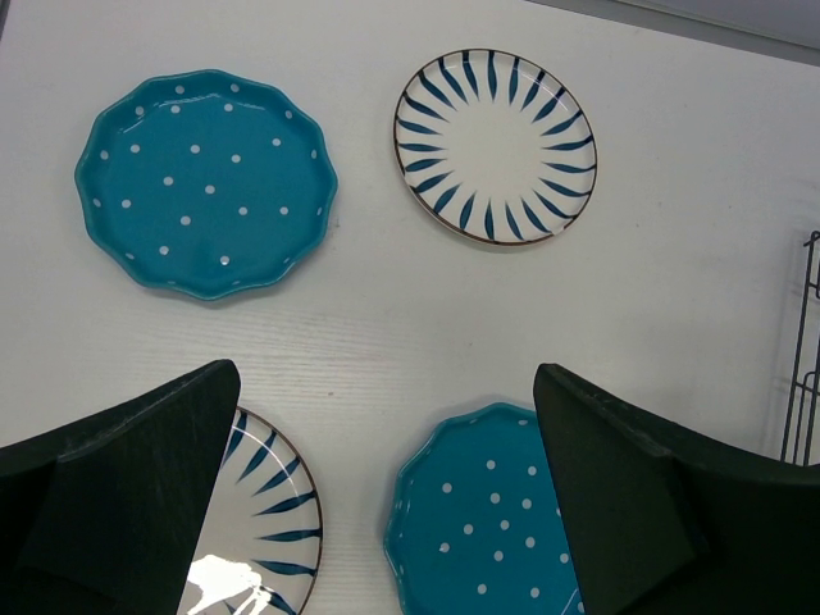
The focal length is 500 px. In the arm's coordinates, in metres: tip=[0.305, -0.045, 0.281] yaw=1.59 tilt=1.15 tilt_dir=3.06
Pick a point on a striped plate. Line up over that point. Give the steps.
Striped plate: pixel (254, 566)
Where the gripper would land: (324, 419)
Offset right in the image ≈ -0.046 m
Offset up in the image ≈ -0.107 m
Image right, in the arm's axes = (cos(yaw), sin(yaw)) = (cos(1.59), sin(1.59)) = (-0.019, 1.000)
Image up, in the arm's axes = (-sin(yaw), cos(yaw)) = (-1.000, -0.019)
Move = offset right * image right + offset up * image up = -0.046 * (-0.019, 1.000) + (-0.107) * (-1.000, -0.019) = (0.108, -0.044) m
New position = tip + move = (0.305, -0.045) + (0.108, -0.044) = (0.413, -0.089) m
Length of the move = sqrt(0.108^2 + (-0.044)^2) = 0.117 m
Lined up before moving (within 0.02 m)? 0.117 >= 0.02, so no
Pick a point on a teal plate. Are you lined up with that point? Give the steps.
Teal plate: pixel (474, 537)
Where the gripper would land: (324, 419)
Offset right in the image ≈ 0.122 m
Offset up in the image ≈ -0.090 m
Image right, in the arm's axes = (cos(yaw), sin(yaw)) = (cos(1.59), sin(1.59)) = (-0.019, 1.000)
Image up, in the arm's axes = (-sin(yaw), cos(yaw)) = (-1.000, -0.019)
Move = offset right * image right + offset up * image up = 0.122 * (-0.019, 1.000) + (-0.090) * (-1.000, -0.019) = (0.088, 0.124) m
New position = tip + move = (0.305, -0.045) + (0.088, 0.124) = (0.393, 0.079) m
Length of the move = sqrt(0.088^2 + 0.124^2) = 0.152 m
Lined up (within 0.02 m)? 0.152 >= 0.02, so no
